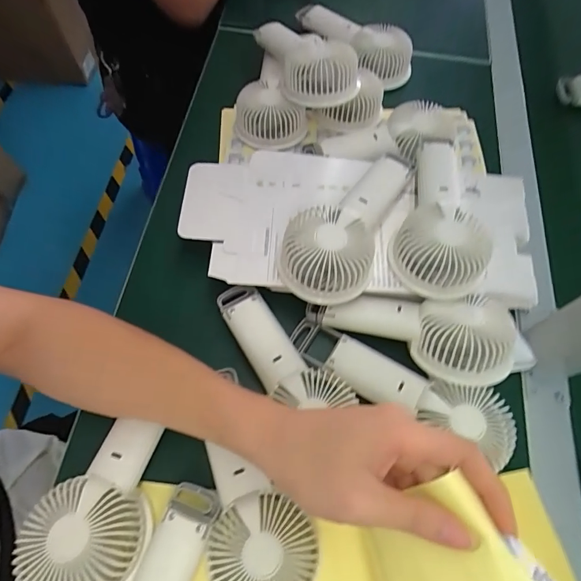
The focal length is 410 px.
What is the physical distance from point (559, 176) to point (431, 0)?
20.48 inches

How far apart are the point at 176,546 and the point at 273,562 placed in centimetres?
7.3

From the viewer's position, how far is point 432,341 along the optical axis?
34.9 cm

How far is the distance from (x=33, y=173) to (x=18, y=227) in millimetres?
207

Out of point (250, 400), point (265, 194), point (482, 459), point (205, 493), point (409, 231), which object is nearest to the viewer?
point (482, 459)

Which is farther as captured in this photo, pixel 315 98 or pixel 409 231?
pixel 315 98

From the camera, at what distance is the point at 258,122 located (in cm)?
47.1

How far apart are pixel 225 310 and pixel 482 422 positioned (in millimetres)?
239

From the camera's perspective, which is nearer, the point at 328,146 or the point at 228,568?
the point at 228,568

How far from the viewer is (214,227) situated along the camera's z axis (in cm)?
39.5

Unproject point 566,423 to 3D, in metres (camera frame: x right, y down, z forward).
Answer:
(0.250, 0.120, 0.366)

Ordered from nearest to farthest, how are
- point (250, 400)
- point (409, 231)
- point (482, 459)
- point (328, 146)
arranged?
point (482, 459) < point (250, 400) < point (409, 231) < point (328, 146)

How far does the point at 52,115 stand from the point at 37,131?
0.082m

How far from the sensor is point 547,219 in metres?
0.683

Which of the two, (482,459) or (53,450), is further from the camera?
(53,450)

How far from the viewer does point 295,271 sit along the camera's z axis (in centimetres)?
35.8

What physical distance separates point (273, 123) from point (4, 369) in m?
0.358

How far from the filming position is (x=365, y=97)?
0.466 metres

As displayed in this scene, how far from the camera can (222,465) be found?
1.043 feet

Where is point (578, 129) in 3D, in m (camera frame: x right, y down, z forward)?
(0.406, -0.227, 0.563)

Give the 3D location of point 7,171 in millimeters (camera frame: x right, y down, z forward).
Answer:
(-862, -364, 1238)

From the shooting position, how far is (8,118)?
145.7cm

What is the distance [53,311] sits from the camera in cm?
33.1
